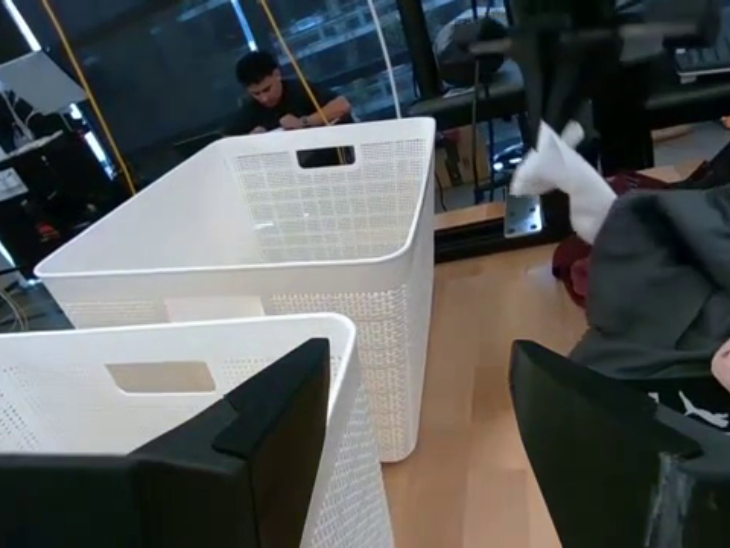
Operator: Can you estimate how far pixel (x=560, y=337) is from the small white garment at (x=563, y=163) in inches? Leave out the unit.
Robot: 8.1
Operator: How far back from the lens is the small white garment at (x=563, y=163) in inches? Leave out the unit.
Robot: 15.0
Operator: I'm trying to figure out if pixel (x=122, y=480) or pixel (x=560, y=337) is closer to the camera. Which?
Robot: pixel (x=122, y=480)
